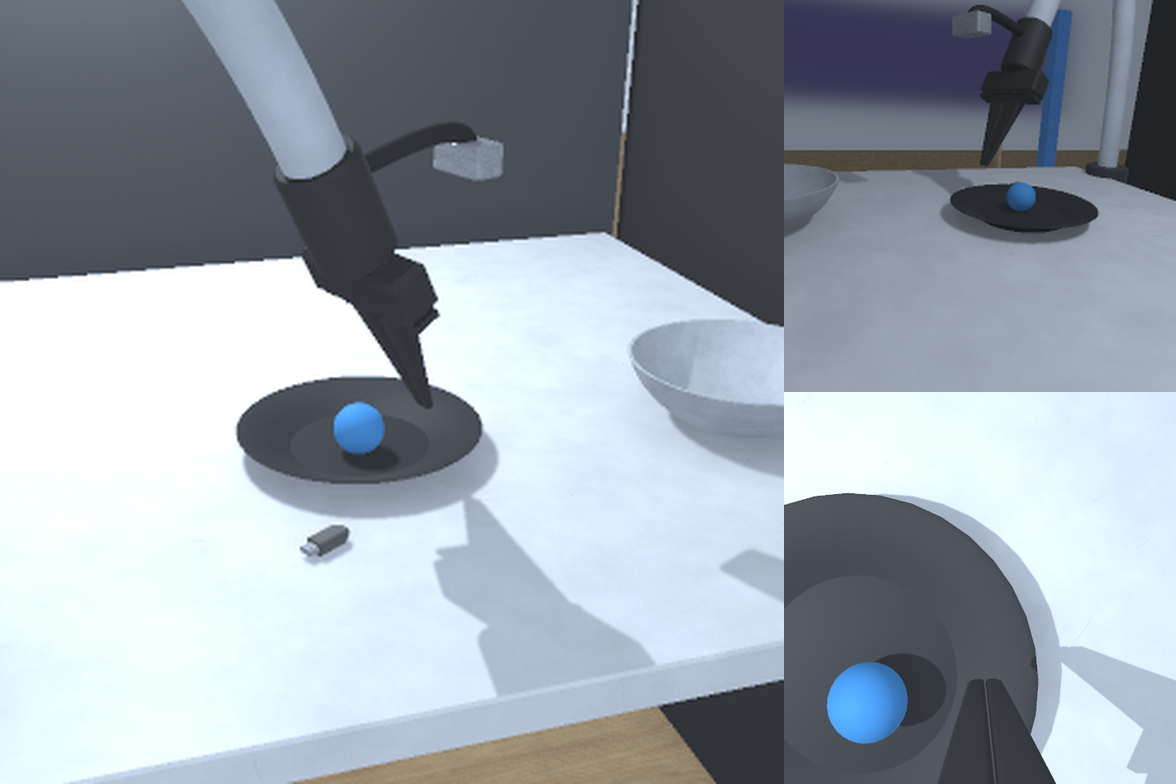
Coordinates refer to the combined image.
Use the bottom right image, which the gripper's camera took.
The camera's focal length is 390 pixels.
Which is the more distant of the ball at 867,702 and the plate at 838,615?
The plate.
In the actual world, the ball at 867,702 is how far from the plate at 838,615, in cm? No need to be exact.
6 cm.
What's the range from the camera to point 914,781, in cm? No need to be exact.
21 cm.
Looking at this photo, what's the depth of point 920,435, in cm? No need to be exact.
22 cm.
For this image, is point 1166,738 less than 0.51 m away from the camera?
Yes.
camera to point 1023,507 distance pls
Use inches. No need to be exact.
9 in.
